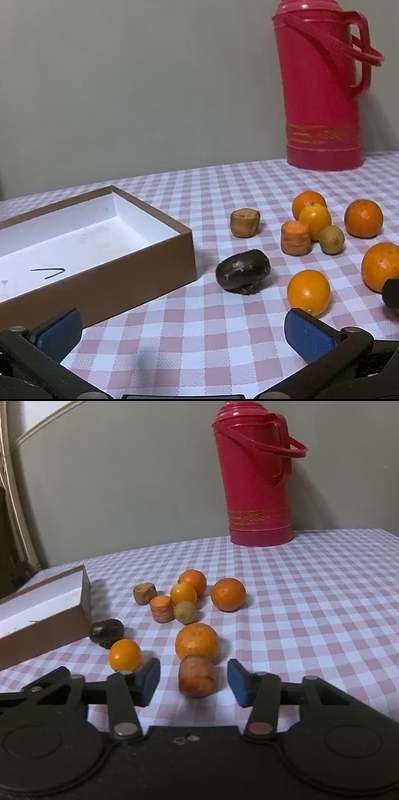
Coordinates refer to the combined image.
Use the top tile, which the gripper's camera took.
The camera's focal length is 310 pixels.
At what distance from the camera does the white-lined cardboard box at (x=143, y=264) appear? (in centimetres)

Approx. 22.4 centimetres.

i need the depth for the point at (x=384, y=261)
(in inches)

Approx. 7.7 inches.

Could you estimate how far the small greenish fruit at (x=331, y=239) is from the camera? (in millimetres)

Approx. 255 millimetres.

